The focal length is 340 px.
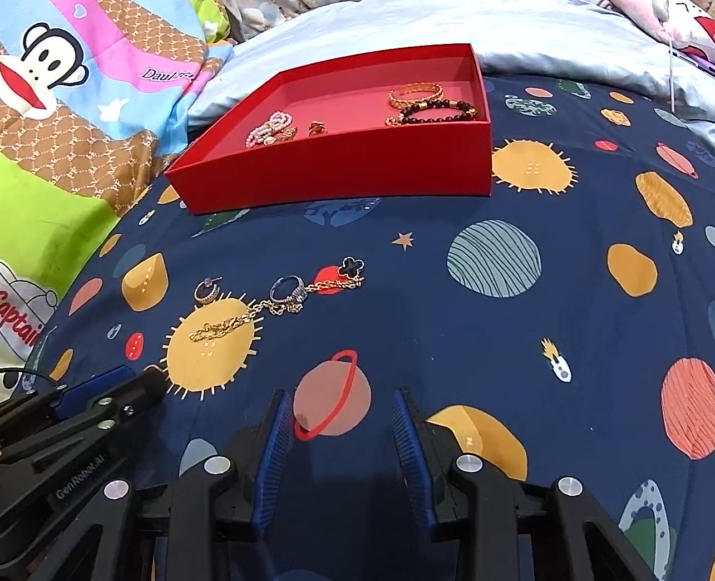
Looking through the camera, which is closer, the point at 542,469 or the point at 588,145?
the point at 542,469

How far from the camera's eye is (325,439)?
131 mm

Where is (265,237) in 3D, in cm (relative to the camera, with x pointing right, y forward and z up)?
(-5.9, 21.4, 3.5)

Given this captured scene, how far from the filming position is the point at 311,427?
0.446 ft

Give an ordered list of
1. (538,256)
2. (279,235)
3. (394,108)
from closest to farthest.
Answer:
(538,256), (279,235), (394,108)

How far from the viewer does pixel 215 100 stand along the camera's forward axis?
415mm

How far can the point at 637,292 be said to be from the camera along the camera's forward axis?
0.132 meters

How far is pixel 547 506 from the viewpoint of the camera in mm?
62

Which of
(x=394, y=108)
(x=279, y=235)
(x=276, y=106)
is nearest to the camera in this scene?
(x=279, y=235)

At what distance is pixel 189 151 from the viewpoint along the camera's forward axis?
0.843 feet

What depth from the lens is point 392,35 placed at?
0.432 meters

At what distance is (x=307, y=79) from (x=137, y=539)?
1.493ft

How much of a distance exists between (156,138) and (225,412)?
1.365 feet

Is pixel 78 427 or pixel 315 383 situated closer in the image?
pixel 78 427

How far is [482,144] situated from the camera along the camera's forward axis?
0.549 feet

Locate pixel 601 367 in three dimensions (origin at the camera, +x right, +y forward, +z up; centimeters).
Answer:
(10.4, 11.8, -3.0)

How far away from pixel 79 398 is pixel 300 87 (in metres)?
0.409

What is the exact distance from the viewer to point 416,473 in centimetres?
7.9

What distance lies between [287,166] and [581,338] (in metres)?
0.192

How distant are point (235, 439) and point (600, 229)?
0.205m

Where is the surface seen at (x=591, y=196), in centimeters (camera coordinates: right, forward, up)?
(14.9, 17.8, 6.2)

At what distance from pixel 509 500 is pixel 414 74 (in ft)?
1.342

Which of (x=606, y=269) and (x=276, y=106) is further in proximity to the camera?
(x=276, y=106)
